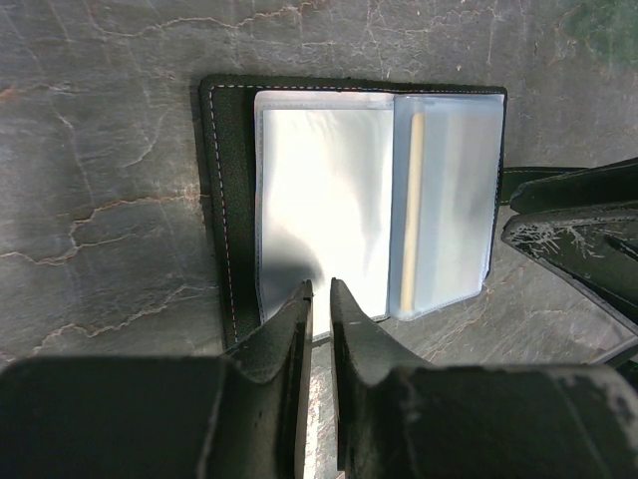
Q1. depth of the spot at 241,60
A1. 122 millimetres

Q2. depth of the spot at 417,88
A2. 167 millimetres

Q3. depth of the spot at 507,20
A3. 191 millimetres

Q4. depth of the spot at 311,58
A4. 136 millimetres

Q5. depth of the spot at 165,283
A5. 125 millimetres

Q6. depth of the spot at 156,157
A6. 115 millimetres

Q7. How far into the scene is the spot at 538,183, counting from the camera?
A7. 178 millimetres

